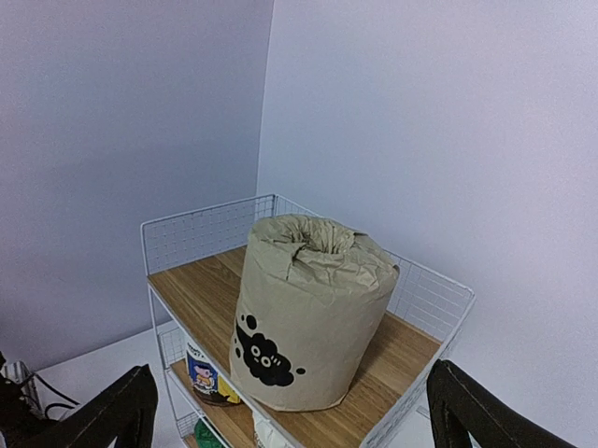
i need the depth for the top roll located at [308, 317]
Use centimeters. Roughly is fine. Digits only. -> 18
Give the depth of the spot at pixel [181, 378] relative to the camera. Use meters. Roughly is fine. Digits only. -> 0.41
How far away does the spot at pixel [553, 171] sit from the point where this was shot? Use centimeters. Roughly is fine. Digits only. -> 39
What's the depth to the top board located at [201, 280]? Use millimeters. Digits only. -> 361
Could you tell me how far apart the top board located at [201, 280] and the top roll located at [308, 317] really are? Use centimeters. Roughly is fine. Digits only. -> 22
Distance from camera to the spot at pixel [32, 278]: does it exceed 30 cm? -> Yes
